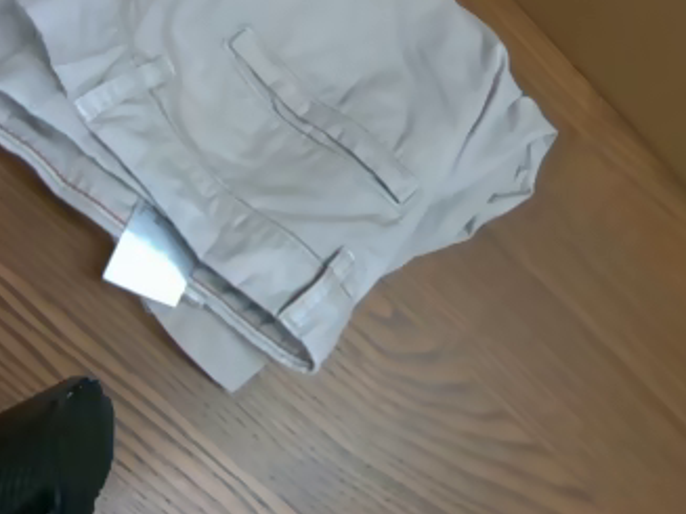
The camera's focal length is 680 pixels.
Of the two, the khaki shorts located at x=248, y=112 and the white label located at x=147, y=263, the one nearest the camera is the white label.
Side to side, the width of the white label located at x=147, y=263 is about 3.5 cm.
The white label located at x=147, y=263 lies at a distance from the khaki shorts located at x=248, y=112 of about 9.9 cm.
